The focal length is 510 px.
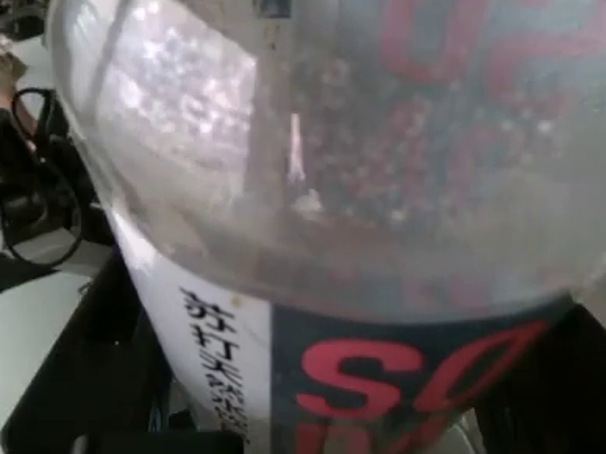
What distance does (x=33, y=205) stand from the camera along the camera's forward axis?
1.498ft

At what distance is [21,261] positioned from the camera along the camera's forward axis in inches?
18.89

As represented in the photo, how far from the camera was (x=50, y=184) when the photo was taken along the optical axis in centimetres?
45.9

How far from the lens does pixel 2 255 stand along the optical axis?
47.9 centimetres

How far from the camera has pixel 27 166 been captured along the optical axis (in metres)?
0.449

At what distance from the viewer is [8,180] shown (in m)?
0.444

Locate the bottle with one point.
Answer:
(388, 136)
